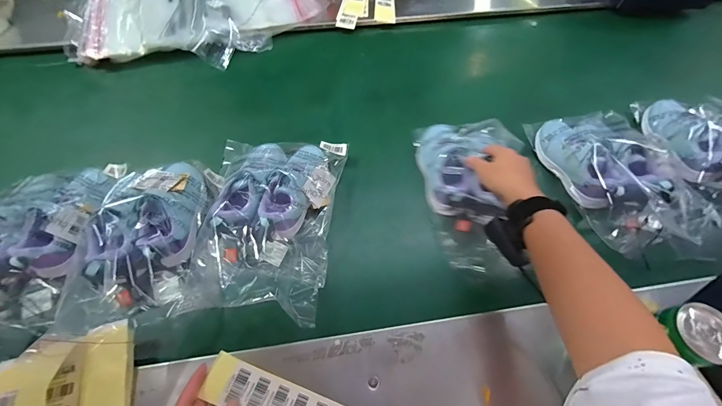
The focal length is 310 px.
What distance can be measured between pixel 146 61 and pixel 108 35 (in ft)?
0.371

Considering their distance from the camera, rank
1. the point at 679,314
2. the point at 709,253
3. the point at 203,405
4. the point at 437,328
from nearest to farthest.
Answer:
the point at 679,314 < the point at 203,405 < the point at 437,328 < the point at 709,253

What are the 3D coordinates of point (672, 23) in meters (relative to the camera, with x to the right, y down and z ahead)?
(0.870, -0.501, 0.877)

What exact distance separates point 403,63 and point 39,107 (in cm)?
80.9

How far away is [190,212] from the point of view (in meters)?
0.516

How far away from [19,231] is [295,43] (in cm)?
66.8

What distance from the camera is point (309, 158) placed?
22.40 inches

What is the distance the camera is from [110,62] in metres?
0.762

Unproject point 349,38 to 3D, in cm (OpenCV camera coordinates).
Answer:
(-2.9, -42.7, 81.5)

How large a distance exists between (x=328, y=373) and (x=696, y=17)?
4.187ft

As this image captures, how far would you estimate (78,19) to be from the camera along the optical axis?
2.672 ft

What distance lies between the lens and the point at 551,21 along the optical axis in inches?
36.19

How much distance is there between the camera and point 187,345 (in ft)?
1.456

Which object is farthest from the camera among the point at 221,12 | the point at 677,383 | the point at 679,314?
the point at 221,12

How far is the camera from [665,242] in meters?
0.535

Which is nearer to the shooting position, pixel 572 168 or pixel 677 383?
pixel 677 383

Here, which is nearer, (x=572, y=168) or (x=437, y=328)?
(x=437, y=328)

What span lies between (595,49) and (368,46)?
72.1 cm

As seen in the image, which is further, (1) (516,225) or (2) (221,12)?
(2) (221,12)

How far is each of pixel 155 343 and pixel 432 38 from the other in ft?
2.852

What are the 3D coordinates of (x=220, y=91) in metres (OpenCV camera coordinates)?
(-0.336, -0.266, 0.751)

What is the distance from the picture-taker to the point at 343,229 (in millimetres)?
554

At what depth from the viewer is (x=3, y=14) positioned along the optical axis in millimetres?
823
